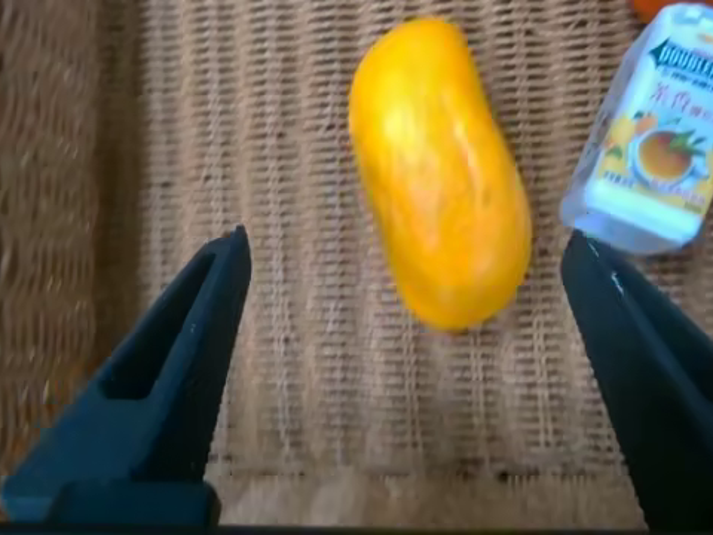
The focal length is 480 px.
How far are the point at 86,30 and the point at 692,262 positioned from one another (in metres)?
0.300

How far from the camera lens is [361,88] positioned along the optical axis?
185 millimetres

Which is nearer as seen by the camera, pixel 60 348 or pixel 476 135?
pixel 476 135

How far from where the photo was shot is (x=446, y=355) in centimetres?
21.5

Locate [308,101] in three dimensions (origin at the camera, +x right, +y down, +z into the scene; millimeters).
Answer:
(-23, -79, 231)

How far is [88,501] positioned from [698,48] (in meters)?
0.217

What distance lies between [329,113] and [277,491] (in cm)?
17.0

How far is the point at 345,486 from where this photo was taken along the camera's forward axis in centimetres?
20.3

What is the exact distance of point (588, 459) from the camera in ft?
0.665

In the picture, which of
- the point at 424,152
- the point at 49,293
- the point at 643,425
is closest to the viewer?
the point at 643,425

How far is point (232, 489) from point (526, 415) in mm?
132

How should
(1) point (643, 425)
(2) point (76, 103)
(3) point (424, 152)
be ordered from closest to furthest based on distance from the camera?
1. (1) point (643, 425)
2. (3) point (424, 152)
3. (2) point (76, 103)

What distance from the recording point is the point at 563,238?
0.697ft

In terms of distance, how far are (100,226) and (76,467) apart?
0.644 ft

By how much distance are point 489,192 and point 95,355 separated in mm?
193

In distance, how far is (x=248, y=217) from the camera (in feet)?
0.755

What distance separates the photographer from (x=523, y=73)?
22.0 cm

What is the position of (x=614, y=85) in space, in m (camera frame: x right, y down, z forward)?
(0.109, -0.077, 0.200)

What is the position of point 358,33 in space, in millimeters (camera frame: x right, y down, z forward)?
(1, -111, 230)

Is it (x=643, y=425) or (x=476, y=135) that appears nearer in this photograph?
(x=643, y=425)

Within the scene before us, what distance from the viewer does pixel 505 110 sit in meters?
0.221

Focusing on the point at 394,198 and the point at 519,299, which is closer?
the point at 394,198

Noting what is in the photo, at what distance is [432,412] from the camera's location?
0.699 ft
